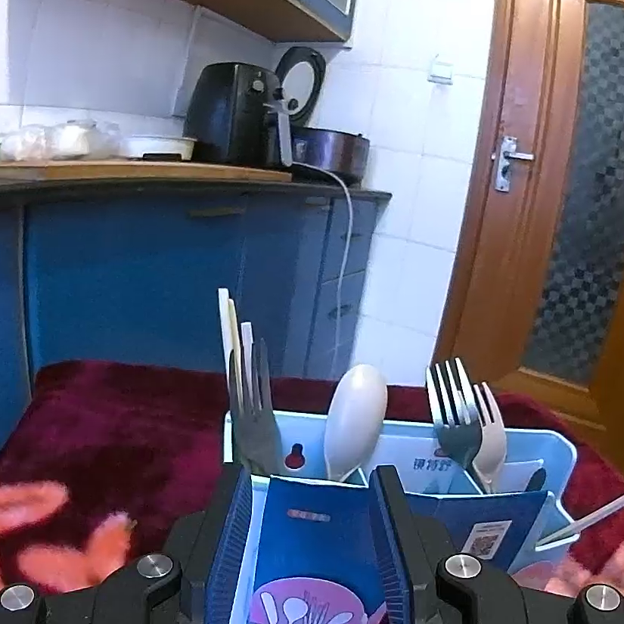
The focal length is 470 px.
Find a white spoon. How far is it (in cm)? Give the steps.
Pixel: (360, 396)
Edges: (326, 416), (380, 430)
Apparent size = sqrt((380 - 326)**2 + (430 - 416)**2) = 56 px
Real size ~ 2.7 cm
Distance from the camera = focal length * real size / apparent size = 470 * 2.7 / 56 = 22.7 cm
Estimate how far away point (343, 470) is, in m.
0.22
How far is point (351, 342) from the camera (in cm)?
165.4
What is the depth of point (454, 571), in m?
0.07
